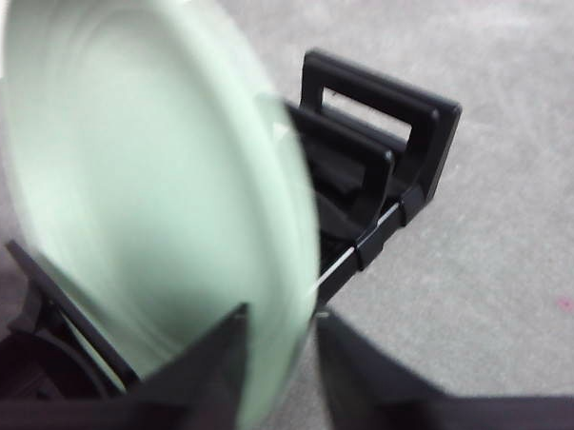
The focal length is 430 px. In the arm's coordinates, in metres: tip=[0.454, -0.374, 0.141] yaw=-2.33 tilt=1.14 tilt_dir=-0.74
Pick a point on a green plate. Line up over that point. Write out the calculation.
Green plate: pixel (159, 181)
Going straight down, the gripper lands at: (282, 316)
Offset right in the image: about -0.040 m
Offset up in the image: about 0.042 m
Image right, in the arm's axes = (cos(yaw), sin(yaw)) = (cos(-2.33), sin(-2.33)) = (-0.688, -0.725)
Image up, in the arm's axes = (-sin(yaw), cos(yaw)) = (0.725, -0.688)
Move = offset right * image right + offset up * image up = -0.040 * (-0.688, -0.725) + 0.042 * (0.725, -0.688) = (0.058, 0.000) m
Goal = tip + move = (0.454, -0.374) + (0.058, 0.000) = (0.512, -0.374) m
Distance to move = sqrt(0.058^2 + 0.000^2) = 0.058 m
Already lined up (within 0.02 m)? 0.058 >= 0.02, so no
